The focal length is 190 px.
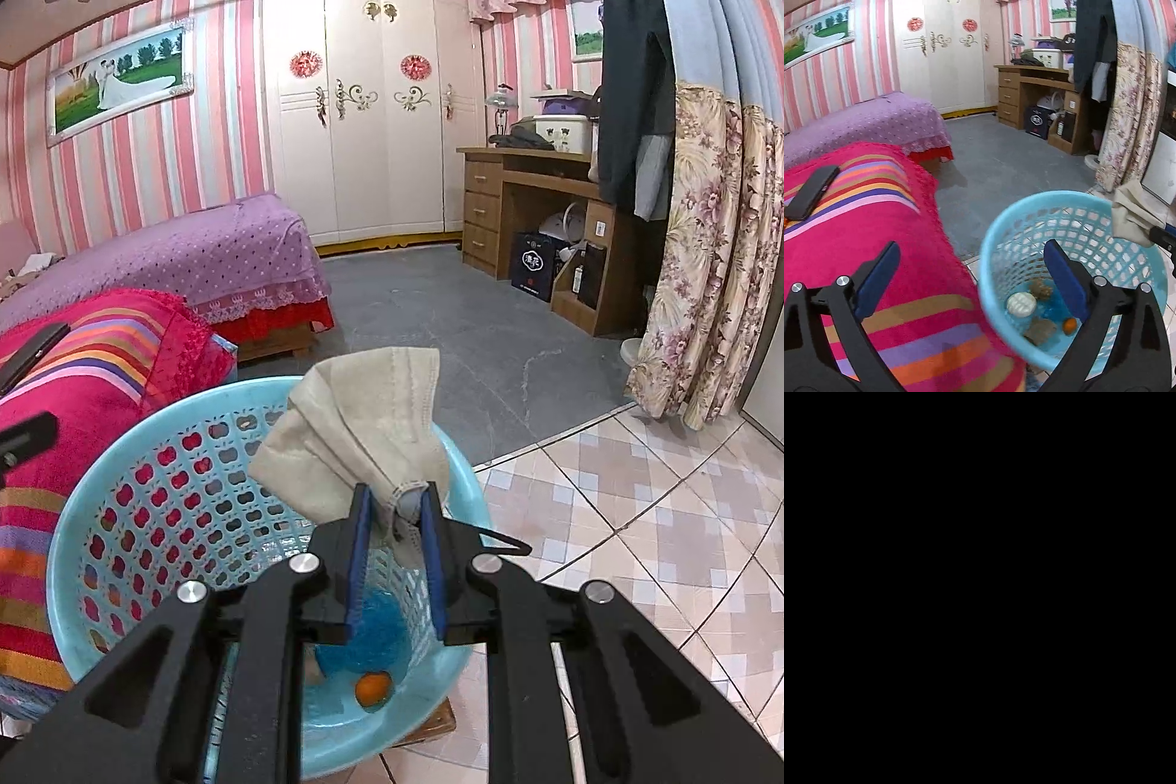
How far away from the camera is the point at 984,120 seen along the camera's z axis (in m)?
2.273

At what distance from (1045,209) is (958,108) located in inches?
97.55

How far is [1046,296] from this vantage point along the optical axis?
0.304 m

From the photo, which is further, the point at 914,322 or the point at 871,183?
the point at 871,183

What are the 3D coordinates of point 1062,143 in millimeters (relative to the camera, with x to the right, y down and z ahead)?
(749, -473, 1528)

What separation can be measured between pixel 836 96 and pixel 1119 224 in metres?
3.137

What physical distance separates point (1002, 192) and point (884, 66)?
2570 millimetres

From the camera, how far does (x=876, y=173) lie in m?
0.303

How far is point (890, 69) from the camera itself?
6.763 ft

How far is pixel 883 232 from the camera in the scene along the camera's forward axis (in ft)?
0.658

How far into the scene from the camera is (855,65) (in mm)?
1719

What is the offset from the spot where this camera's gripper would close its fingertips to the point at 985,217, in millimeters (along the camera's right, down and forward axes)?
(34, 75, 805)

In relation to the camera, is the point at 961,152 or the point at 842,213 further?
the point at 961,152

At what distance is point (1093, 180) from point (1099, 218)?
1.134 metres

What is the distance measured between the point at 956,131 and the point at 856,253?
77.69 inches

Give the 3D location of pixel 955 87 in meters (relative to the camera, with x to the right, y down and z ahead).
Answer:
(-0.320, -1.454, 2.189)

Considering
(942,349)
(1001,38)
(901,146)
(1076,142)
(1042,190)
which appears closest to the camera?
(942,349)

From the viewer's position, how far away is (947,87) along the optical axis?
2137mm

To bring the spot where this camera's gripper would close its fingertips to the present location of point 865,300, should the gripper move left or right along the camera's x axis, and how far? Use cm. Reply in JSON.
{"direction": "left", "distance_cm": 4.3}

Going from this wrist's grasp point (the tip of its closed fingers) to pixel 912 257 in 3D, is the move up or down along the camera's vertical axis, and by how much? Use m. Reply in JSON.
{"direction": "down", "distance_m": 0.035}

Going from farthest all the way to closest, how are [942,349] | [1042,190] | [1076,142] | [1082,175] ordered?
[1076,142], [1082,175], [1042,190], [942,349]

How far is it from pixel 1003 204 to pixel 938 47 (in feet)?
7.051

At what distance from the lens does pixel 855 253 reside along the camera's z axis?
0.558 ft

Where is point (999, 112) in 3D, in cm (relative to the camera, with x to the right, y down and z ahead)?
(24.3, -103.8, 215.4)

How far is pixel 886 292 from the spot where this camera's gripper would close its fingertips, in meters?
0.098

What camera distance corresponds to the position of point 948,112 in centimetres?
234.1

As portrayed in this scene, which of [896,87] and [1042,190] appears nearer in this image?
[1042,190]
